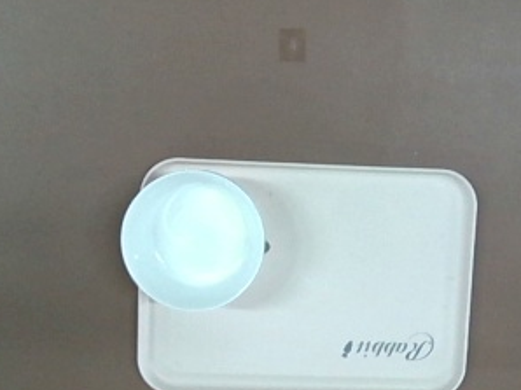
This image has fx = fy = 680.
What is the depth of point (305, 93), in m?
0.611
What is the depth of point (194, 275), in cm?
60.1
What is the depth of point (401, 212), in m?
0.625
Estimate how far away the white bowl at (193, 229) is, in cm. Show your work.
Real size ≈ 12.0 cm
Edges: (121, 239), (264, 239)
Size in pixels = 264 - 121 = 143 px
Depth = focal length × real size / size in pixels = 680 × 12.0 / 143 = 57.1 cm
